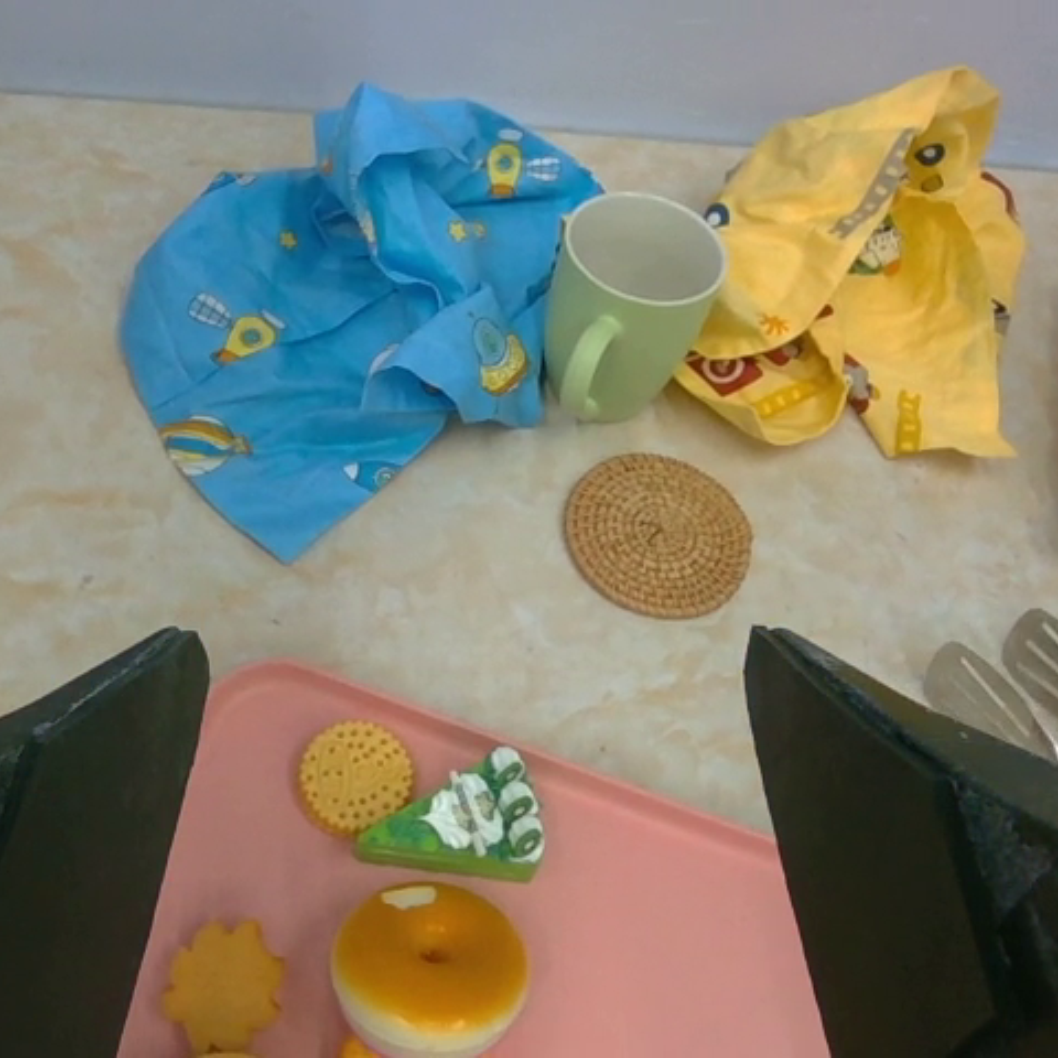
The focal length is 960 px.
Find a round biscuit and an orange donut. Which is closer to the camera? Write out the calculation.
Round biscuit: at (355, 772), depth: about 39.3 cm
Orange donut: at (426, 966), depth: about 32.3 cm
Depths: 32.3 < 39.3
Closer to the camera: orange donut
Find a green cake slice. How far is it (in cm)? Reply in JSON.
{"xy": [457, 814], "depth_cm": 36.2}
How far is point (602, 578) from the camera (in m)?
0.471
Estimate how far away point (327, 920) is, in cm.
36.8
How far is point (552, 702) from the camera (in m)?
0.436
